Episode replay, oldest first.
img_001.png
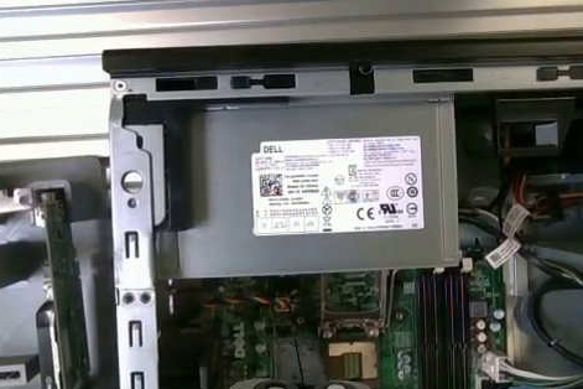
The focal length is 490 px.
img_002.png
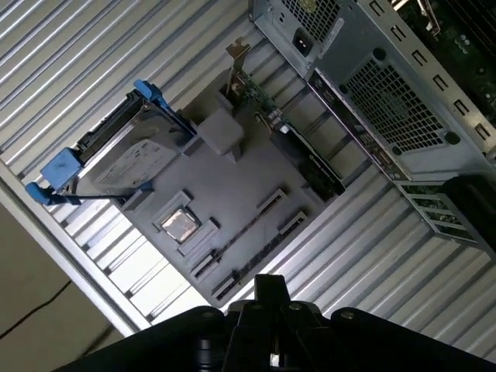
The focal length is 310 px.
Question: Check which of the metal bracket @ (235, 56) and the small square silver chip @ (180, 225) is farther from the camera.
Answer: The small square silver chip

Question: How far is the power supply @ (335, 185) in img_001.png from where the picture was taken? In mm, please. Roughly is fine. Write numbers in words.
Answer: Two hundred twenty-three millimetres

